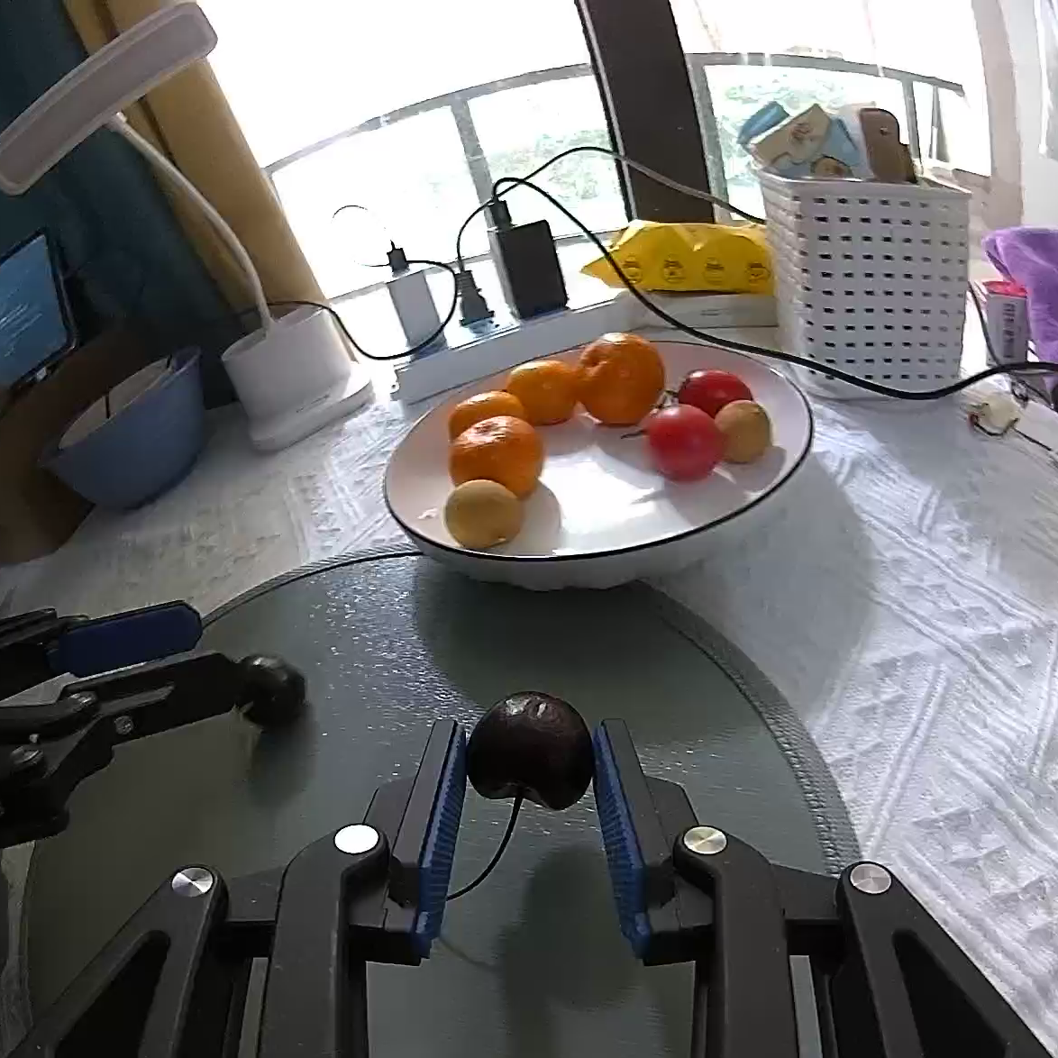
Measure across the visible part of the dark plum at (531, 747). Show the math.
Real span ~ 2.3 cm
Opposite edges: (523, 800), (541, 693)
Apparent span = sqrt((541 - 523)**2 + (800 - 693)**2) = 109 px
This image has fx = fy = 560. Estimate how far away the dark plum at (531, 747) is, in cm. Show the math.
Distance = focal length * real span / apparent span = 560 * 2.3 / 109 = 11.8 cm
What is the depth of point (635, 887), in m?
0.072
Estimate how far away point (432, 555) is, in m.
0.188
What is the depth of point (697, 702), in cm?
15.1
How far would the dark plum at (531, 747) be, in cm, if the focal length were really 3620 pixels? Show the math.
Distance = focal length * real span / apparent span = 3620 * 2.3 / 109 = 76.4 cm
